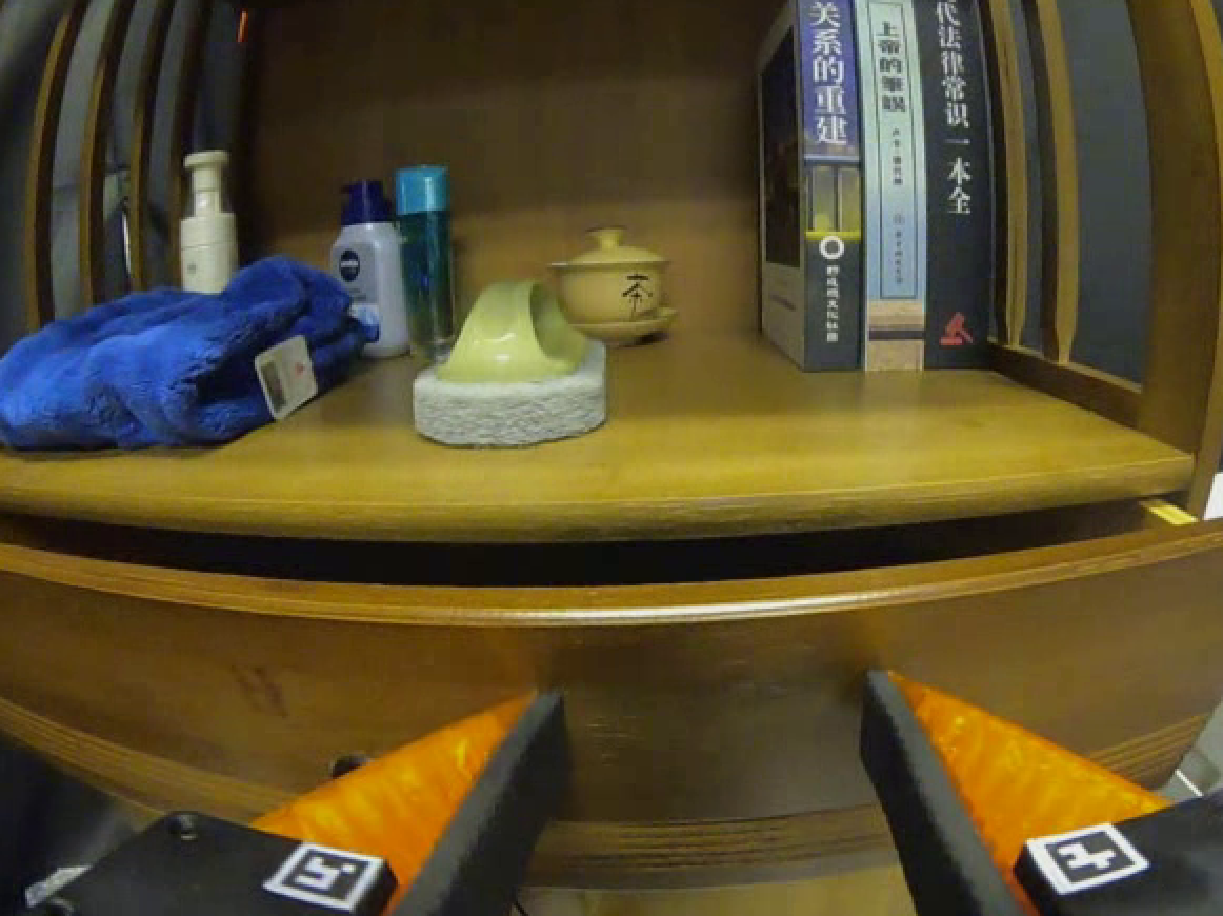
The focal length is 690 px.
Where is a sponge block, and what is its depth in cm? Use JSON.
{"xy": [512, 380], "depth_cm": 25.1}
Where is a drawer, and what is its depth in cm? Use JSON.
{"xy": [603, 649], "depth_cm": 13.1}
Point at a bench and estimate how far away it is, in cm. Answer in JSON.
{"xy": [687, 449], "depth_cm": 24.0}
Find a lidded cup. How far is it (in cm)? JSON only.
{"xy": [613, 281], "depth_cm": 44.2}
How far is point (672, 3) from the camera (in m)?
0.47
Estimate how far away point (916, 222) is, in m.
0.34
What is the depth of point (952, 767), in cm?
9.9
